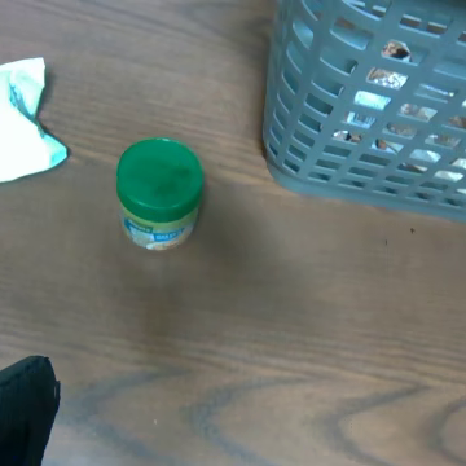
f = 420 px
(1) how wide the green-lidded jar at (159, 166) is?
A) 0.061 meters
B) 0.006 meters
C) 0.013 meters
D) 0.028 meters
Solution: A
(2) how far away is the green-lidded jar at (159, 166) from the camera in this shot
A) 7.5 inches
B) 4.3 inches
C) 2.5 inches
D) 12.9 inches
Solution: D
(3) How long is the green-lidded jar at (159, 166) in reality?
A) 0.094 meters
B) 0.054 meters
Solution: A
